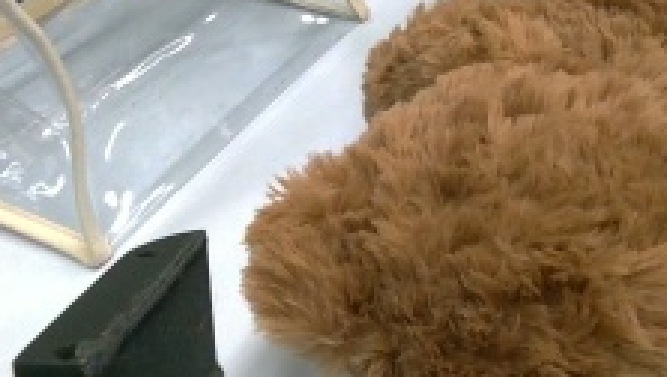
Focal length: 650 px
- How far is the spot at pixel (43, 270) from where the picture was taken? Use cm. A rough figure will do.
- Around 30 cm.
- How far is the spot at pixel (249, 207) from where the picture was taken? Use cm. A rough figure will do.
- Around 32 cm.
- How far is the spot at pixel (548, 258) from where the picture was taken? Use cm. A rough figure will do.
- Around 14 cm.
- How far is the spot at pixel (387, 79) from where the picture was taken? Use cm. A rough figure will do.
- Around 26 cm.
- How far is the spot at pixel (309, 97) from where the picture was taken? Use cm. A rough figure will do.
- Around 38 cm.
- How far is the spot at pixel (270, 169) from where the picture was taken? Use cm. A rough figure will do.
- Around 34 cm.
